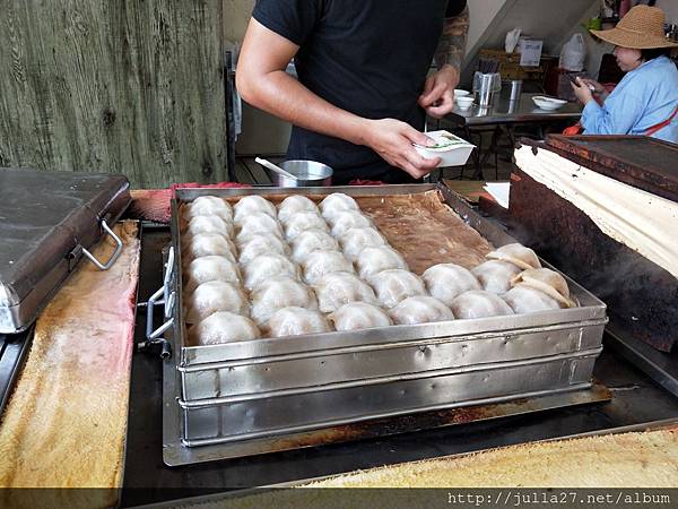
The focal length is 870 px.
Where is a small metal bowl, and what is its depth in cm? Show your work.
Location: (303, 174)
Opposite edges: (270, 174), (331, 174)
Size in pixels = 331 - 270 = 61 px
Real size ≈ 12.7 cm
Depth = focal length · real size / size in pixels = 870 · 12.7 / 61 = 181.1 cm
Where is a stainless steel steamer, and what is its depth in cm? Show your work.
Location: (362, 361)
Opposite edges: (165, 388), (602, 330)
Size in pixels = √((602 - 165)² + (388 - 330)²) = 441 px
Real size ≈ 56.0 cm
Depth = focal length · real size / size in pixels = 870 · 56.0 / 441 = 110.5 cm
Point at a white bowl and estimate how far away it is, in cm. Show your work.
Location: (446, 149)
Opposite edges: (415, 145), (470, 153)
Size in pixels = √((470 - 415)² + (153 - 145)²) = 56 px
Real size ≈ 10.6 cm
Depth = focal length · real size / size in pixels = 870 · 10.6 / 56 = 164.7 cm
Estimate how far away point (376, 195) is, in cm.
167.4
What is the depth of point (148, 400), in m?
1.15
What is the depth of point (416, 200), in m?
1.68
